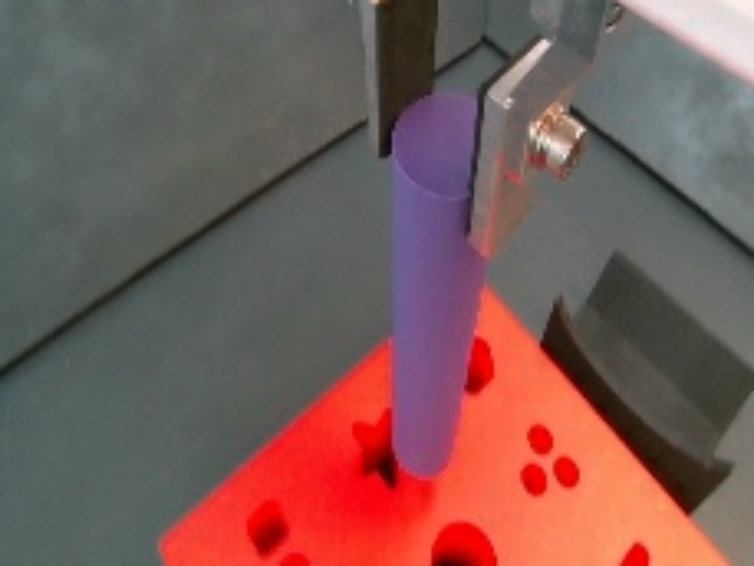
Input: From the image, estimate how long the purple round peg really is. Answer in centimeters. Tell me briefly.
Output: Probably 16.1 cm.
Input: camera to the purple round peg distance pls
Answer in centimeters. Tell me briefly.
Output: It's roughly 17.5 cm from the lens.
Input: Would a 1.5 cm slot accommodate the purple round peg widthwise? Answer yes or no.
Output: No
